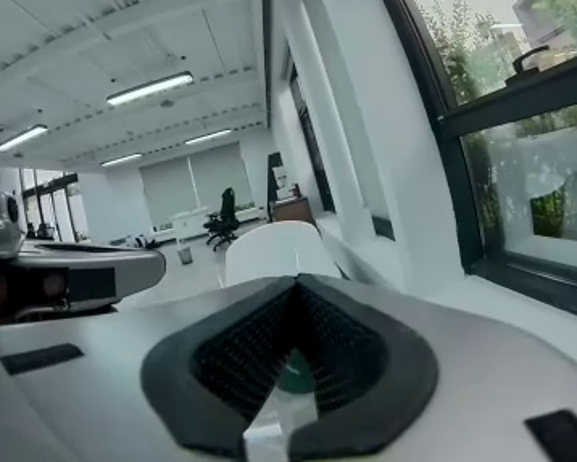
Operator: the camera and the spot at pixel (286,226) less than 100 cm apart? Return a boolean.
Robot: false
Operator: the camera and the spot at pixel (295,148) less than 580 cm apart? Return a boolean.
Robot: true
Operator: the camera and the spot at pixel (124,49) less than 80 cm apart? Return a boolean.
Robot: false
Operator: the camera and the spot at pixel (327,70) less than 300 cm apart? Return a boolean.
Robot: true
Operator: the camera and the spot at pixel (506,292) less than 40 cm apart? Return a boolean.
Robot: false
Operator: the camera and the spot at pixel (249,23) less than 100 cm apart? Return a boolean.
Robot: false
